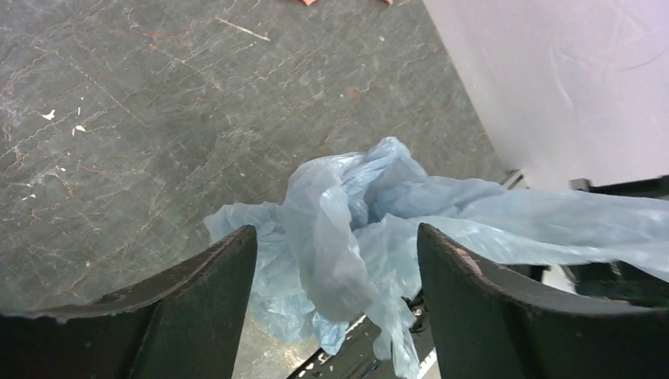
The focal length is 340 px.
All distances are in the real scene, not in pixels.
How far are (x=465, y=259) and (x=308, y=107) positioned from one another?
38.6cm

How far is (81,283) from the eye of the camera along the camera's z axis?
301mm

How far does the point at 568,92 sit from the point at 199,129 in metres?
0.572

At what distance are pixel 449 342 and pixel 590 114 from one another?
0.604 meters

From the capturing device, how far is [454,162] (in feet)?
1.937

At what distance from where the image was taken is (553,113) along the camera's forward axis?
58.9 centimetres

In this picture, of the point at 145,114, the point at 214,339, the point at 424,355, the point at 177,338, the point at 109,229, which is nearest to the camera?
the point at 177,338

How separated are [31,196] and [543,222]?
0.392 meters

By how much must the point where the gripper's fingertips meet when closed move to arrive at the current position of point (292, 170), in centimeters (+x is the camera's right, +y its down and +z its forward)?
(-5.8, -4.4, 27.9)

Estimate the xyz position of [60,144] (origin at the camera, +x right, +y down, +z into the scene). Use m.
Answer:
(-0.258, -0.043, 0.311)

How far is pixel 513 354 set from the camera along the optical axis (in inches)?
2.66

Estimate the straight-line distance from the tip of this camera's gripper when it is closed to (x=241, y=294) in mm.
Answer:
46

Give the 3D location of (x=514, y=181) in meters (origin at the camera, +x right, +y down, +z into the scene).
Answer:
(0.345, -0.017, 0.670)

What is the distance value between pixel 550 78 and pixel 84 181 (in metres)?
0.670

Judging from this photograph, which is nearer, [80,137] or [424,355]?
[80,137]

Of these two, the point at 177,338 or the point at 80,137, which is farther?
the point at 80,137

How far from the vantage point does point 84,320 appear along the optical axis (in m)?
0.050

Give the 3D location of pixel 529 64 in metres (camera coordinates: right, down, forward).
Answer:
(0.327, -0.217, 0.582)

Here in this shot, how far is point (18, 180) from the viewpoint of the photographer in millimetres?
292

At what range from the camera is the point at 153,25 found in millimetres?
372

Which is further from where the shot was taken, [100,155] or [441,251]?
[100,155]

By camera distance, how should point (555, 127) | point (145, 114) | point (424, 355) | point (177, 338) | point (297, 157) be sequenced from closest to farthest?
point (177, 338)
point (145, 114)
point (297, 157)
point (424, 355)
point (555, 127)

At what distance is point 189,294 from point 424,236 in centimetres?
8.8

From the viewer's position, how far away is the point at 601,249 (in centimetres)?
16.1

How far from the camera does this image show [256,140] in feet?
1.348

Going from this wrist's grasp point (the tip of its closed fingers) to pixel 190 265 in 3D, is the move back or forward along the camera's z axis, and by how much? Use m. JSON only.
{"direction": "back", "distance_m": 0.050}

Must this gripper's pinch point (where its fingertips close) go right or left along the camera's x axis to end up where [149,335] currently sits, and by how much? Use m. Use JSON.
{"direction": "left", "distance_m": 0.035}
